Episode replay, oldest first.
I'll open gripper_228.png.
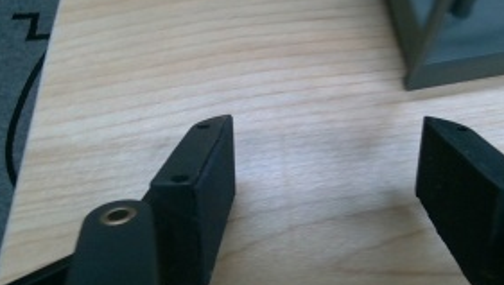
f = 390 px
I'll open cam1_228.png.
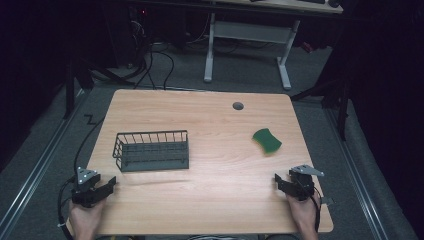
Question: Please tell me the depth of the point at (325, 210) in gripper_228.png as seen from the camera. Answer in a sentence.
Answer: Its depth is about 115 mm.

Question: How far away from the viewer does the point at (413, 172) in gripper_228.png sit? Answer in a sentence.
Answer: It's roughly 119 mm from the lens.

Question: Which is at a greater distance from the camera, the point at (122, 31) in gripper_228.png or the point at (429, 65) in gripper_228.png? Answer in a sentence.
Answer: The point at (122, 31) in gripper_228.png, it's more distant.

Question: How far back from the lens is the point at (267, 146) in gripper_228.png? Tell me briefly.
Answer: 126 mm.

